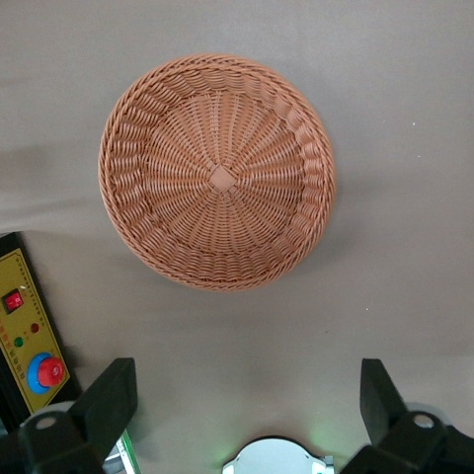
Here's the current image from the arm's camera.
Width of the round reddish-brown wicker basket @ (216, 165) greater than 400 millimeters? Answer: No.
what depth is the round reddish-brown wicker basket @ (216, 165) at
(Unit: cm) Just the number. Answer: 50.1
